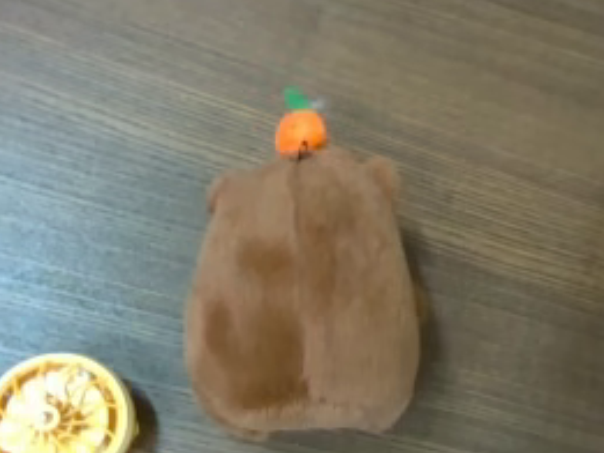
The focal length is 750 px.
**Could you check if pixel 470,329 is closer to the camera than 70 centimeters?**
yep

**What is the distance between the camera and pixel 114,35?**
It's about 37.4 centimeters away.

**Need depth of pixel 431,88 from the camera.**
Its depth is about 36.9 centimeters.

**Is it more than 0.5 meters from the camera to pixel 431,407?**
nope

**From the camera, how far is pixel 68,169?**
Looks like 35.1 centimeters.

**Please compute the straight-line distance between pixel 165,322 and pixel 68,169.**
I get 7.9 centimeters.

